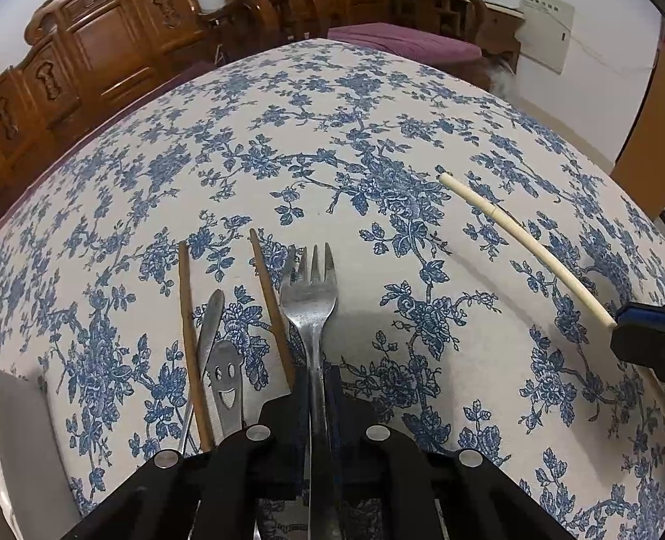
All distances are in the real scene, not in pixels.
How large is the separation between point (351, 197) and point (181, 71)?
105.9cm

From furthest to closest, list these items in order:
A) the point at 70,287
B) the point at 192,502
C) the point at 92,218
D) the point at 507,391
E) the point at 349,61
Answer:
the point at 349,61 > the point at 92,218 > the point at 70,287 > the point at 507,391 > the point at 192,502

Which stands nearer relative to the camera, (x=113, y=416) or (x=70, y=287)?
(x=113, y=416)

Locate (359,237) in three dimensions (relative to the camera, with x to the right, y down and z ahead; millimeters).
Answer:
(16, -19, 172)

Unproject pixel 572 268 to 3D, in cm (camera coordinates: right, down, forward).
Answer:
(15.9, -0.6, 15.1)

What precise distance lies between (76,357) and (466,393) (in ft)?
0.78

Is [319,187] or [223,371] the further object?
[319,187]

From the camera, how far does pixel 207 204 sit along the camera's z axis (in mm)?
201

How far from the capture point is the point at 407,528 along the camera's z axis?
0.04m

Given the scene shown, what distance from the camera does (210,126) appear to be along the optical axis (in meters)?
0.27

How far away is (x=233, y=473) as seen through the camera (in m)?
0.06

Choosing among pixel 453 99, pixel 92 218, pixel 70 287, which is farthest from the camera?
pixel 453 99

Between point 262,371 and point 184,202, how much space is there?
0.15m

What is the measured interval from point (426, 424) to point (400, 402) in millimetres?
16

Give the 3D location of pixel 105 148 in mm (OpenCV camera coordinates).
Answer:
(-319, -187, 310)

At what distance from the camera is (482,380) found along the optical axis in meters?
0.12

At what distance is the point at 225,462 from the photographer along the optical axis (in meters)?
0.06

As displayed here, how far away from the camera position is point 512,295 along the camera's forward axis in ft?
0.47

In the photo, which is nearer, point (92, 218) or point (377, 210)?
point (377, 210)

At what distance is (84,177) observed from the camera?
0.901ft

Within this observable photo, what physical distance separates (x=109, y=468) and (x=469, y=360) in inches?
7.97

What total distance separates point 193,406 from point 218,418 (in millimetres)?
15

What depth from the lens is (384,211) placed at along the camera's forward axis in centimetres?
18.2
